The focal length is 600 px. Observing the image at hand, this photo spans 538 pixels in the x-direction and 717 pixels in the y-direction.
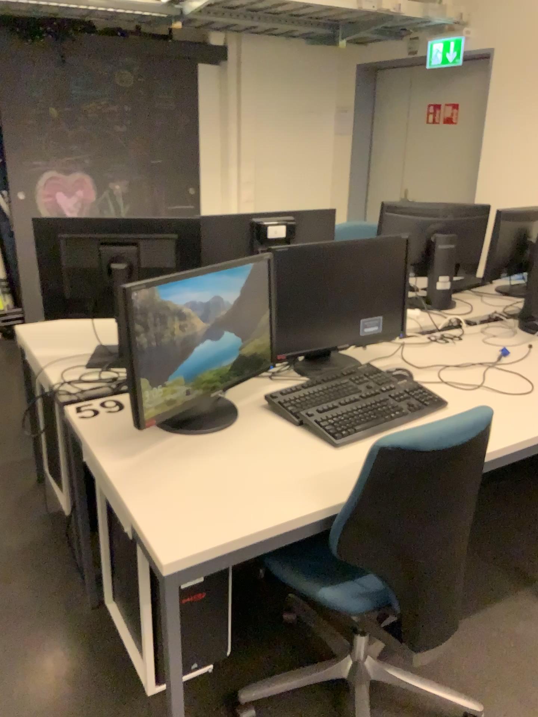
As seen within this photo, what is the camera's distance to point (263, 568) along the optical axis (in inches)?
65.1

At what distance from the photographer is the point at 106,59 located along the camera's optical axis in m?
4.22

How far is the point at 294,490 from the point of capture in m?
1.38

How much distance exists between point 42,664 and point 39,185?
3.35 metres

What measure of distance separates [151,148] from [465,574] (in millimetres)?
3698

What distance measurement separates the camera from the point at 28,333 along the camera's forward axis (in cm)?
231

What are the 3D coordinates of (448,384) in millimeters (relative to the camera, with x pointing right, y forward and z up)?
(594, 1984, -109)

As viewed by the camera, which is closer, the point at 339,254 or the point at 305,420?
the point at 305,420

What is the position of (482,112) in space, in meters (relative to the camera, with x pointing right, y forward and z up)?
(1.43, 4.02, 1.59)

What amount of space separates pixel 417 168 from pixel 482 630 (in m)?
3.62

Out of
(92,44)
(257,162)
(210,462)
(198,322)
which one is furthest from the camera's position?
(257,162)

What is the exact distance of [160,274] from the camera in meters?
1.94

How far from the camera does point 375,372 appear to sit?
1.97 metres

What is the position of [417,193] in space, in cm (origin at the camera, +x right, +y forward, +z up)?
(117, 470, 123)

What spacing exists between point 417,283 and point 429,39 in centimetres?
227

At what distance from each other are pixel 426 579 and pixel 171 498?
0.59 m

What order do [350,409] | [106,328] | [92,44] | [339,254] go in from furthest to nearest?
1. [92,44]
2. [106,328]
3. [339,254]
4. [350,409]

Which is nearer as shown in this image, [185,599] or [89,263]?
[185,599]

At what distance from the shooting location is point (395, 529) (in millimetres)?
1266

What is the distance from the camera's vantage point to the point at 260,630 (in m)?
1.92

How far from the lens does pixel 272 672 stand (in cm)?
177

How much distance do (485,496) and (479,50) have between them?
2.88 m

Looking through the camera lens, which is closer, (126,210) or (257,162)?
(126,210)
